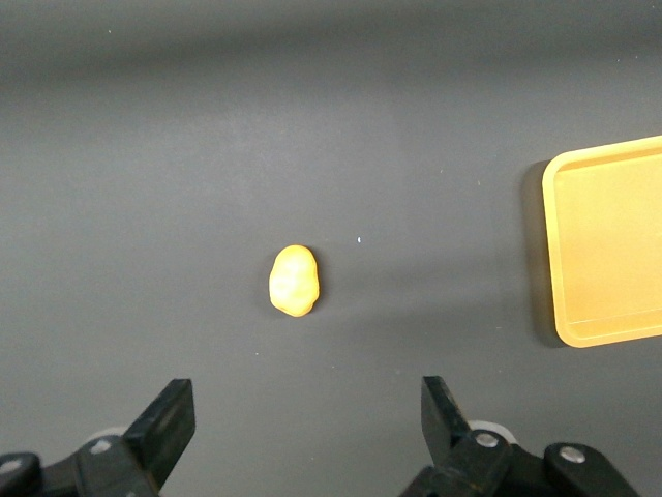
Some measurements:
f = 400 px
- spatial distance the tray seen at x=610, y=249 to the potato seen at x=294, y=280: 43.3 cm
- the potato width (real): 6.7 cm
